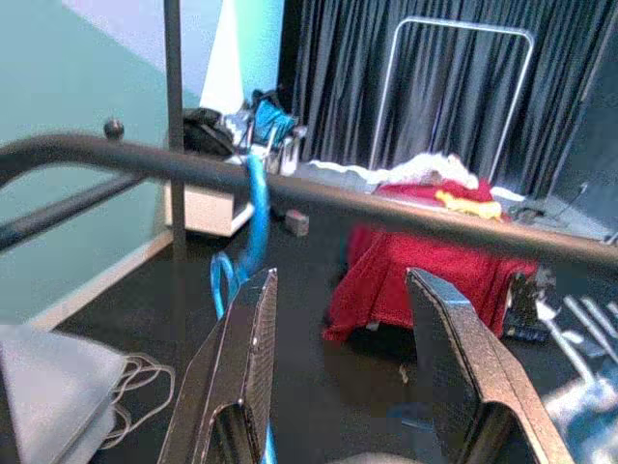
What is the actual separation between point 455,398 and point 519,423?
1.4cm

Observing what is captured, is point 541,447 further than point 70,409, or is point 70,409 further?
point 70,409

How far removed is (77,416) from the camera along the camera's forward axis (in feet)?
2.27

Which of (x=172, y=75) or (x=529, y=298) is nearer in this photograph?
(x=172, y=75)

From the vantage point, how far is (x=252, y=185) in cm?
17.3

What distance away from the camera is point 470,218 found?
7.26 inches

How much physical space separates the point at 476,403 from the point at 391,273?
1.25 m

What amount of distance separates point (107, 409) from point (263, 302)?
0.92 meters

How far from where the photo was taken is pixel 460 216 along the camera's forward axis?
7.31 inches

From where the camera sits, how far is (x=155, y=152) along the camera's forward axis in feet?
0.62

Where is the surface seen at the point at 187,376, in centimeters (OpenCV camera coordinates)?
(-2.3, 2.9, 7.4)

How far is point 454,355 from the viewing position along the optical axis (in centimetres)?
7.7

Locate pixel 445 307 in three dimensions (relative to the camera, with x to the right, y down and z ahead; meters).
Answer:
(0.030, 0.018, 0.086)

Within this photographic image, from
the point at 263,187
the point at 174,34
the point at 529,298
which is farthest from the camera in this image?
the point at 529,298

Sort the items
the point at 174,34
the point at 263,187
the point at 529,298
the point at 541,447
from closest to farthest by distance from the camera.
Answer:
the point at 541,447 → the point at 263,187 → the point at 174,34 → the point at 529,298

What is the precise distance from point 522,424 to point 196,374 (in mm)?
57

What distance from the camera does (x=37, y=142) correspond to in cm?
19.5

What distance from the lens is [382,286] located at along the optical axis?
129.9 centimetres

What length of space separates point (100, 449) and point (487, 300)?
3.758ft

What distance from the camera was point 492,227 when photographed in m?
0.18

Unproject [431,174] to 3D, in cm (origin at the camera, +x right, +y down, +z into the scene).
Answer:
(56.3, -24.0, 180.8)

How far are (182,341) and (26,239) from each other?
0.42 metres

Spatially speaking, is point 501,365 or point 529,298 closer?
point 501,365
